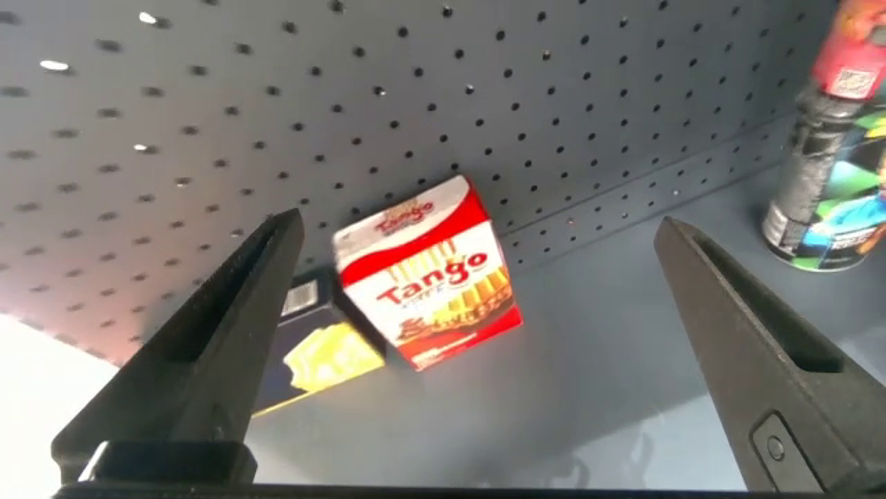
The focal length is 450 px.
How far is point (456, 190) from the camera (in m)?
0.292
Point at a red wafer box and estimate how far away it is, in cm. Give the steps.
Position in the image: (422, 269)
Opposite edges: (359, 310), (499, 245)
Apparent span = √((499 - 359)² + (310 - 245)²) = 154 px
Actual span ≈ 10.1 cm
Depth = focal length · actual span / apparent span = 450 · 10.1 / 154 = 29.5 cm
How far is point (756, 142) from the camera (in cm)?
36.1
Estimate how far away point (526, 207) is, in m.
0.351
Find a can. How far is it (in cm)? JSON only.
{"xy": [825, 216], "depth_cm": 29.8}
